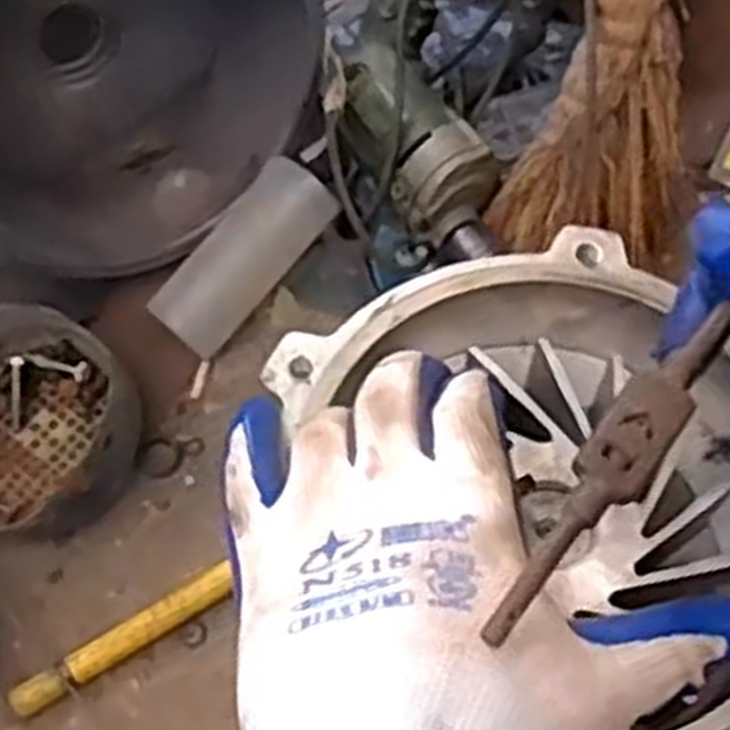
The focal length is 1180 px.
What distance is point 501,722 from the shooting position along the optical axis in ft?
1.07

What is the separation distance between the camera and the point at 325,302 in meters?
0.97

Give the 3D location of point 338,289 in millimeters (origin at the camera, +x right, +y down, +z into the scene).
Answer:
(-22, -61, 965)

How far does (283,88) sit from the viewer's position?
1.04 metres

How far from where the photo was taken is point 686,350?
37.0cm

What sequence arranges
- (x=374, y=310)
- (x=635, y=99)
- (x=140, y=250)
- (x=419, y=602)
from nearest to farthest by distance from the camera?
(x=419, y=602)
(x=374, y=310)
(x=635, y=99)
(x=140, y=250)

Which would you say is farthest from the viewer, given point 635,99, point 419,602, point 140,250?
point 140,250

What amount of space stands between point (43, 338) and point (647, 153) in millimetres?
481

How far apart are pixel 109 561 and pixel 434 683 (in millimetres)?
602

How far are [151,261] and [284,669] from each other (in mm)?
651

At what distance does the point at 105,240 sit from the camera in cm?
95.9

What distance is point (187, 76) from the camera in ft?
3.35

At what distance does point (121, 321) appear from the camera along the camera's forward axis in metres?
0.94

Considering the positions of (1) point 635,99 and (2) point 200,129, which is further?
(2) point 200,129

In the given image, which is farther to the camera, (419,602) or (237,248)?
(237,248)

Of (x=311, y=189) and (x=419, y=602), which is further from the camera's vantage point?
(x=311, y=189)

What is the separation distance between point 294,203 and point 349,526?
0.56m

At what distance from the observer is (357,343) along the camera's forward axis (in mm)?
435

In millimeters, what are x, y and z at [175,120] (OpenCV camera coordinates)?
(-166, -213, 1025)

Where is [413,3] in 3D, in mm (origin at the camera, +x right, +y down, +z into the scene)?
(36, -274, 901)

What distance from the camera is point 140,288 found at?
0.95m

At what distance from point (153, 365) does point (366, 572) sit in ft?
2.00

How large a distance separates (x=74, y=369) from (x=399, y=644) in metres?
0.62
